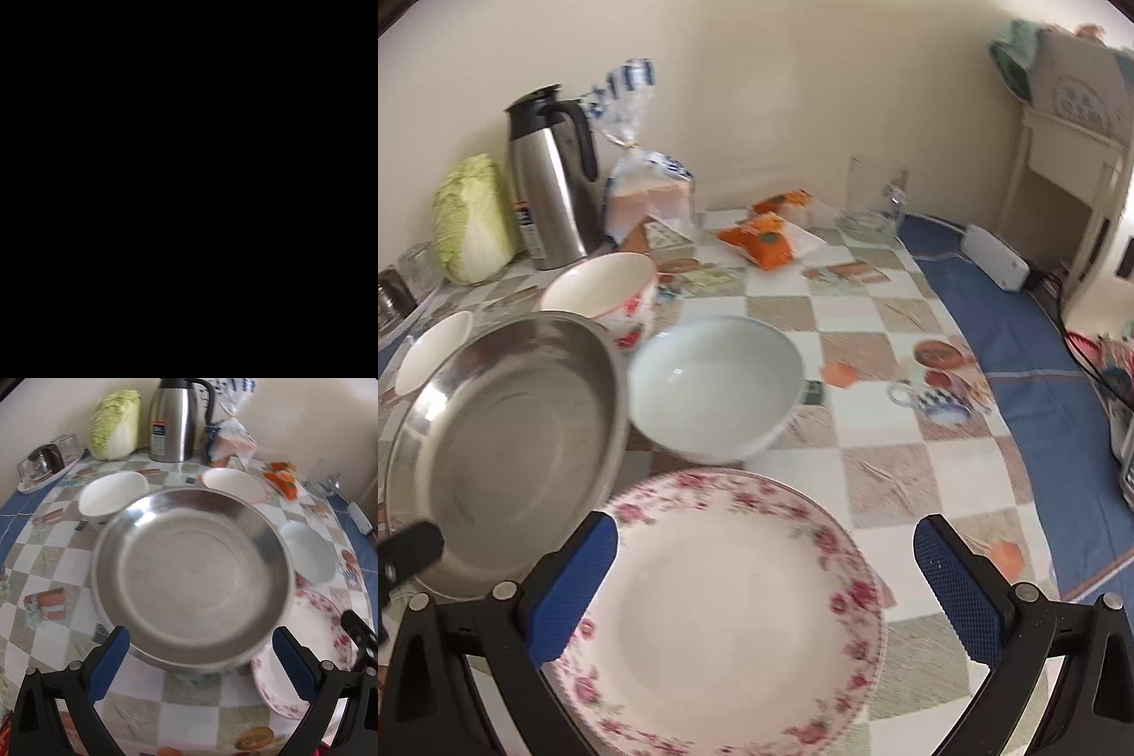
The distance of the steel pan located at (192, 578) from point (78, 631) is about 0.163 m.
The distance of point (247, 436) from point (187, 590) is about 0.402 m.
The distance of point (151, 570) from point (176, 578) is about 0.032 m.
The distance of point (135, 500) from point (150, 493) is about 0.024 m.
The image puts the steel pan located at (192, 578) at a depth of 0.211 m.
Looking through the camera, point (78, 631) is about 0.188 m away.
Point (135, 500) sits 0.222 m from the camera.
